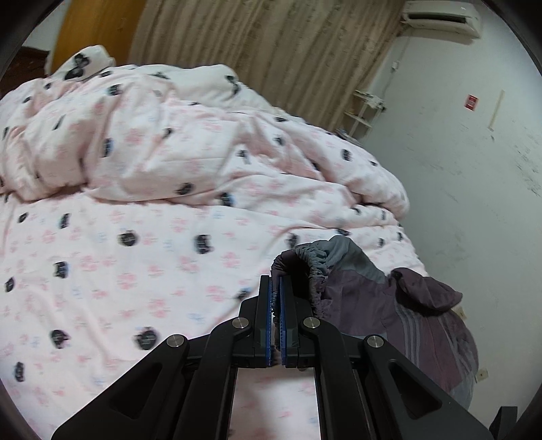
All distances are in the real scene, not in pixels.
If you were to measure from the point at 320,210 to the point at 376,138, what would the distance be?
174.3 cm

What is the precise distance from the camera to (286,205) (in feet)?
1.328

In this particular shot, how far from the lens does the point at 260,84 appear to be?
1.559 meters

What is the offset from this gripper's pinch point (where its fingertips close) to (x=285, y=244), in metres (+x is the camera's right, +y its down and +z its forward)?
(0.023, -0.006, 0.225)

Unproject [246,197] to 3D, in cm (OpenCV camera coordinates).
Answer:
(-4.7, -5.8, 38.1)

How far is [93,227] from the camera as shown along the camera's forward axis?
0.812 ft

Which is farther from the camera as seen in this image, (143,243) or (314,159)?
(314,159)

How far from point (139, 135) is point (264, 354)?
347 mm

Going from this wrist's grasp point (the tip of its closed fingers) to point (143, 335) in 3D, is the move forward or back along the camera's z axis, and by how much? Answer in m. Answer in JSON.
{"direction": "forward", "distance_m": 0.060}

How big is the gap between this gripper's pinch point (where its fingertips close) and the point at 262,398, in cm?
16.2

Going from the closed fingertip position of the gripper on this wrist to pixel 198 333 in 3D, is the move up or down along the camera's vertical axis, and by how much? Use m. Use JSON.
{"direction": "down", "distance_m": 0.096}

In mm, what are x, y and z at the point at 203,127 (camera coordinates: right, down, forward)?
(-121, -179, 324)

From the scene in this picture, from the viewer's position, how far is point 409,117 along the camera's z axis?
1.268 meters

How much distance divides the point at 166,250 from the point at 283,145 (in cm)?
32.6

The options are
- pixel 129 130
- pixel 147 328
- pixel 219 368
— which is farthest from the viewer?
pixel 129 130

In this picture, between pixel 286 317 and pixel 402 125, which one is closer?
pixel 286 317

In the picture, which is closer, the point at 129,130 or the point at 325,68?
the point at 129,130

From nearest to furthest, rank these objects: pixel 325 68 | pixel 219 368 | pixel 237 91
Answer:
pixel 219 368 < pixel 237 91 < pixel 325 68

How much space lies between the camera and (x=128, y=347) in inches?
6.65

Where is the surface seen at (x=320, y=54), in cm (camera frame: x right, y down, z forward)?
(44.2, -158.2, 135.9)

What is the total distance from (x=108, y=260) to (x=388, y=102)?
2220mm

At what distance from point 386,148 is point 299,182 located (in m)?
1.626

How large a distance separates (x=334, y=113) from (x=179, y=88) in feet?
5.501

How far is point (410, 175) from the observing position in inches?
51.54

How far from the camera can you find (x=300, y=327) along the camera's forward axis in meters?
0.076

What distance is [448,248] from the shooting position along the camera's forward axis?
0.966 meters

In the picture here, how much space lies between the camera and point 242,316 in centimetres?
8.4
